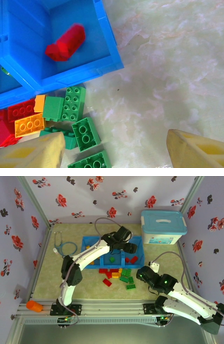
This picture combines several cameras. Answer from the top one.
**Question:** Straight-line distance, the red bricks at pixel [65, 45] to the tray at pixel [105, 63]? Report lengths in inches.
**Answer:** roughly 3.6in

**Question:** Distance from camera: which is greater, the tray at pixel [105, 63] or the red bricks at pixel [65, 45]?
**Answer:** The red bricks sits farther back.

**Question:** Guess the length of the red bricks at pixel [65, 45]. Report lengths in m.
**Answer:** Around 0.090m, longest side.

